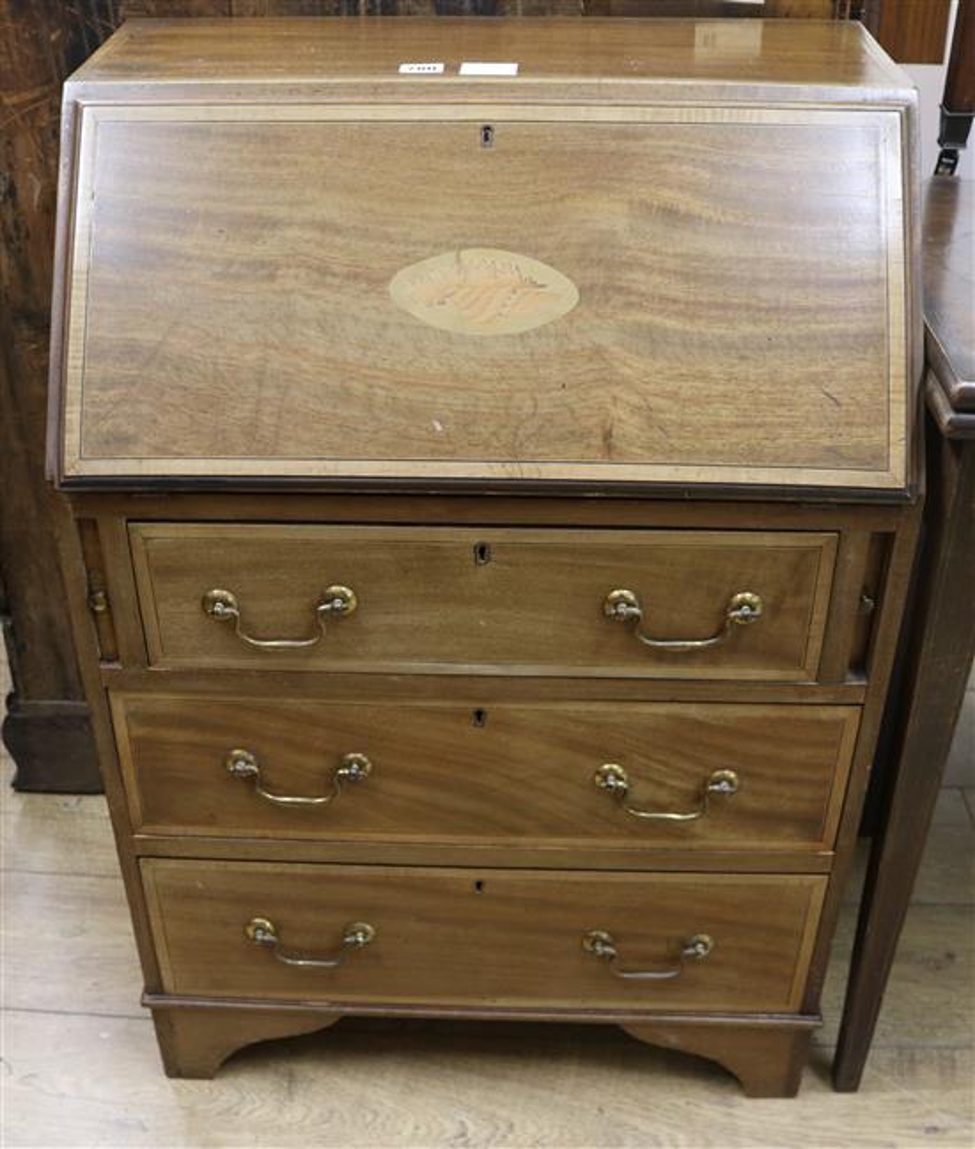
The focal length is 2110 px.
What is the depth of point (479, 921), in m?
2.119
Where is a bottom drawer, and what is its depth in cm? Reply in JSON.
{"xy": [483, 933], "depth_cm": 212.9}
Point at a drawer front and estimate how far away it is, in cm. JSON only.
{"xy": [490, 770], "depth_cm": 201.8}
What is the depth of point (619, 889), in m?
2.086
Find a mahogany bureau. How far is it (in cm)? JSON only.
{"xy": [484, 516], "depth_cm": 186.9}
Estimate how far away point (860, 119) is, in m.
1.869
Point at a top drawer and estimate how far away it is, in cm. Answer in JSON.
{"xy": [486, 598], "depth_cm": 191.4}
